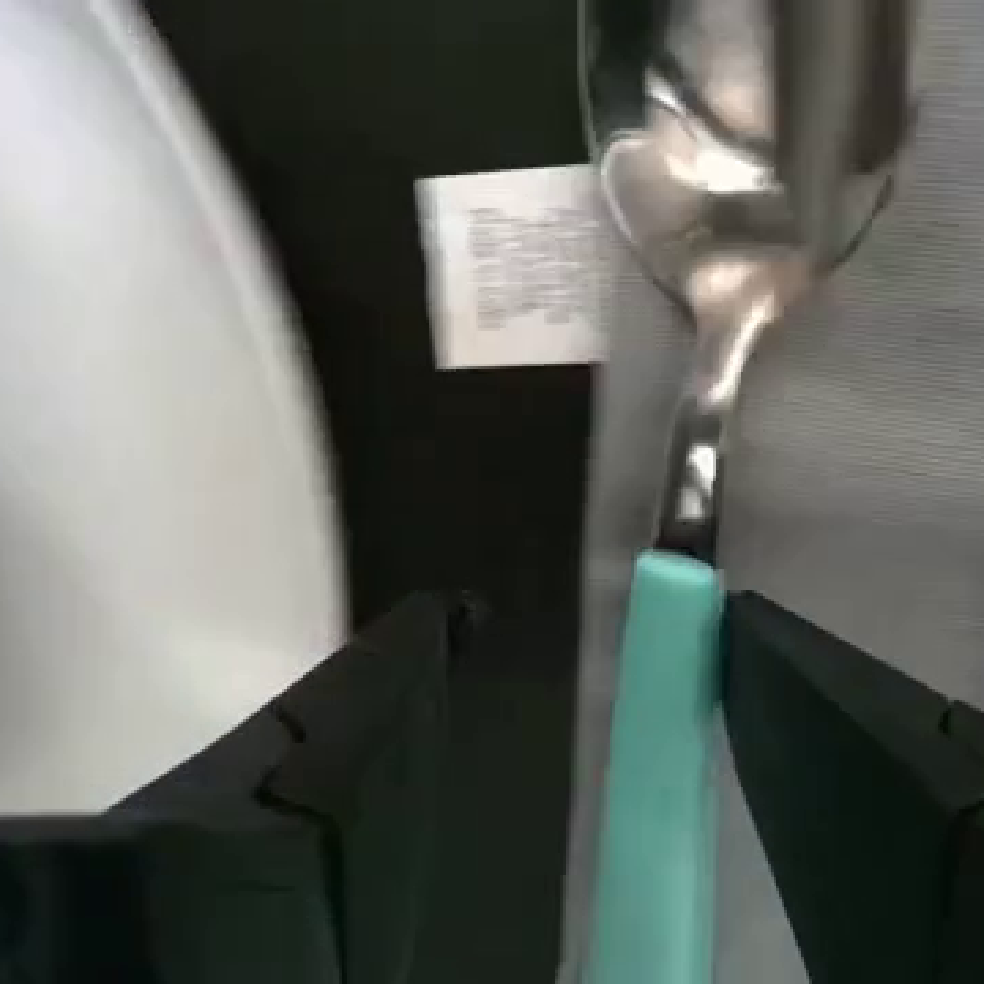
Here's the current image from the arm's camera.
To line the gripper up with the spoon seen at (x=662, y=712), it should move 0.007 m to the right and 0.007 m down.
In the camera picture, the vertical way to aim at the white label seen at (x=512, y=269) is up.
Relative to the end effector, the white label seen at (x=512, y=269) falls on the left.
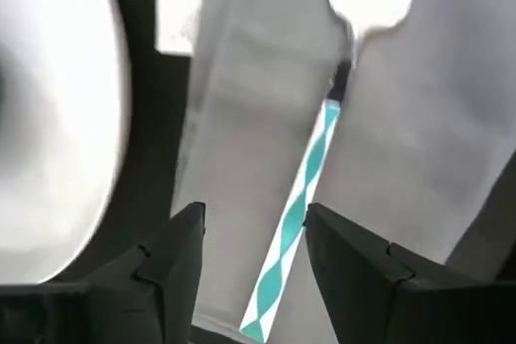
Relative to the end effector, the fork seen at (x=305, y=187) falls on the right.
